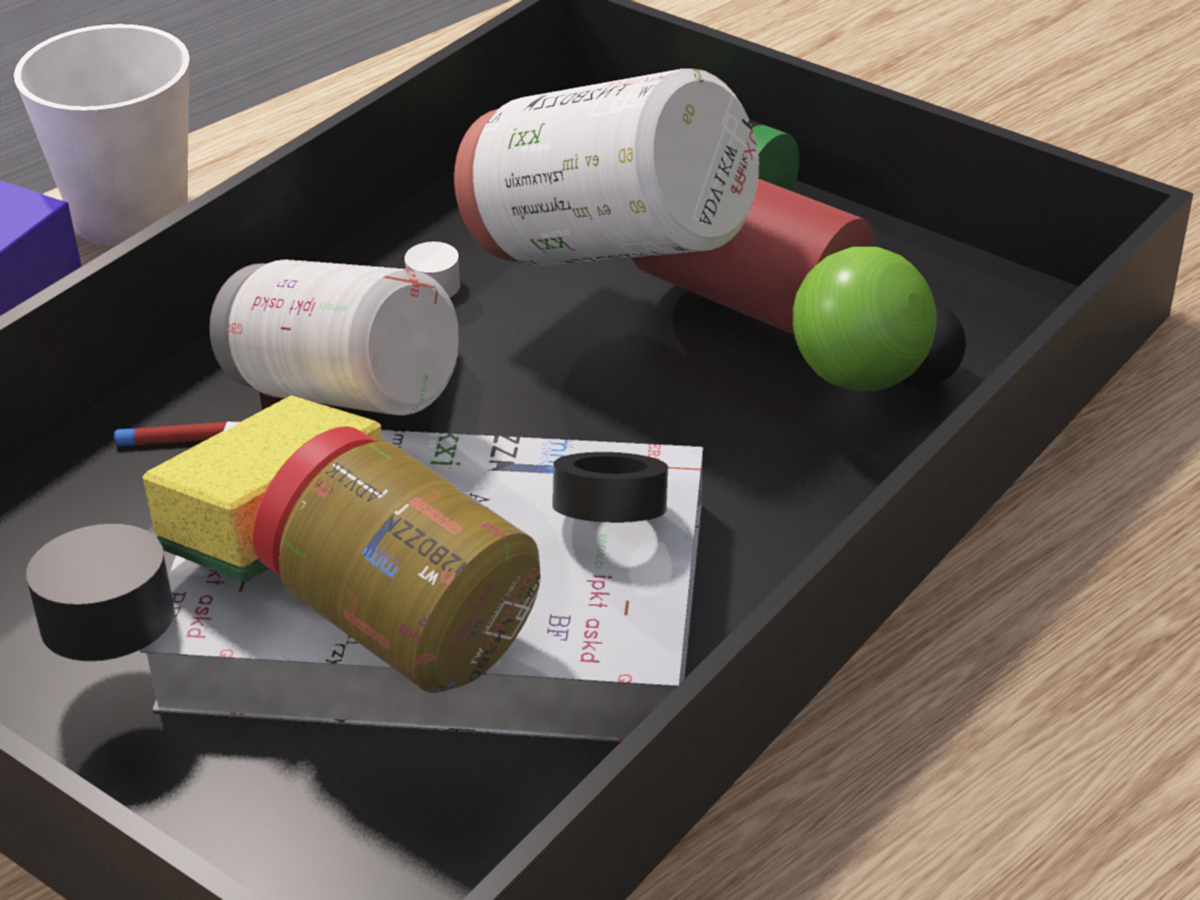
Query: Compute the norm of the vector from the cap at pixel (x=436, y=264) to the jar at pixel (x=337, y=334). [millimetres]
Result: 199 mm.
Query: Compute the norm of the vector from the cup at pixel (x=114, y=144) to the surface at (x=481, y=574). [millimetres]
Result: 428 mm.
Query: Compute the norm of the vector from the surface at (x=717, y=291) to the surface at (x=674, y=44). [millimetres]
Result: 210 mm.
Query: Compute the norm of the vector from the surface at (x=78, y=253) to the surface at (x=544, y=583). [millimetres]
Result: 375 mm.
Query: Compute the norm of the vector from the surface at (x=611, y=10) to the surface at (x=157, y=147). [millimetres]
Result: 276 mm.
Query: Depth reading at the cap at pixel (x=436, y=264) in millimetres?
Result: 1091 mm.
